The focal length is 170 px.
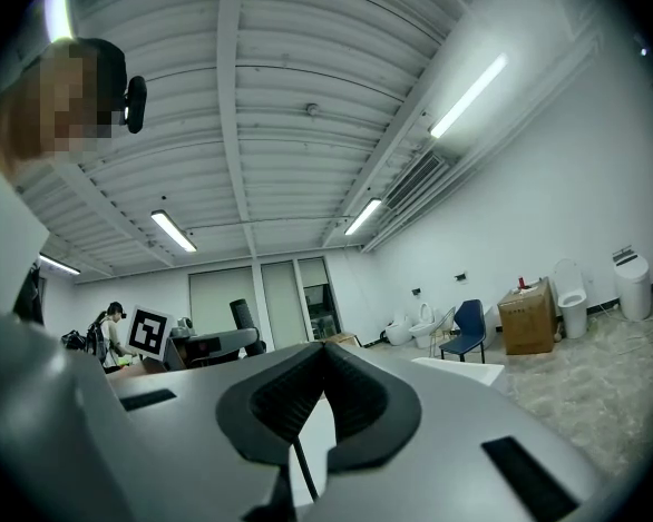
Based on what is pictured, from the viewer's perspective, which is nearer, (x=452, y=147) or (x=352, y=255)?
(x=452, y=147)

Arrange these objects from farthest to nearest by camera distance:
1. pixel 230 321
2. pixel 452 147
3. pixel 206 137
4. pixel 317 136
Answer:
1. pixel 230 321
2. pixel 452 147
3. pixel 317 136
4. pixel 206 137

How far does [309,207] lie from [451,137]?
2446 millimetres

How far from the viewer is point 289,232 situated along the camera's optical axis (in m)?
3.358

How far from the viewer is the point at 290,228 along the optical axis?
3.274m

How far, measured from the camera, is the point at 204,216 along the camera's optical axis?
2197 mm

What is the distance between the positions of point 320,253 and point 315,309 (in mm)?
1415

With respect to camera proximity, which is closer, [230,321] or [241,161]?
[241,161]

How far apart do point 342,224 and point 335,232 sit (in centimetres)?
31.2

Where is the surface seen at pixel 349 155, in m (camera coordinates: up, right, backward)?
(1.317, 0.280, -1.895)

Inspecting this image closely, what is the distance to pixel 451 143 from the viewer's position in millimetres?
1812

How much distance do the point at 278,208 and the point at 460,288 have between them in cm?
343.1

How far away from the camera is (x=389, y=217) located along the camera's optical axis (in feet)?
11.308

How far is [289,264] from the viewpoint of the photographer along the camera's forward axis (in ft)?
13.264

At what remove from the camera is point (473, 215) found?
2.162 meters

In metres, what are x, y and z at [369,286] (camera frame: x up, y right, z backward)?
(-0.667, 1.116, -4.284)

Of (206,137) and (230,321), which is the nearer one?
(206,137)

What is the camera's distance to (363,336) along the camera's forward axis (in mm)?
3802

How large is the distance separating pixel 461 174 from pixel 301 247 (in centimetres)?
350.0

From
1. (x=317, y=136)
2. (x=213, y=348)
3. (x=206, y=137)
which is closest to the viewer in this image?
(x=213, y=348)

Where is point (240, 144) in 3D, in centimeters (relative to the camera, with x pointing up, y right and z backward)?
(118.2, -87.4, -140.6)

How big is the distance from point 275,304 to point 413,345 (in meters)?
3.046

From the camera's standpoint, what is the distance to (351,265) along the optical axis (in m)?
4.367
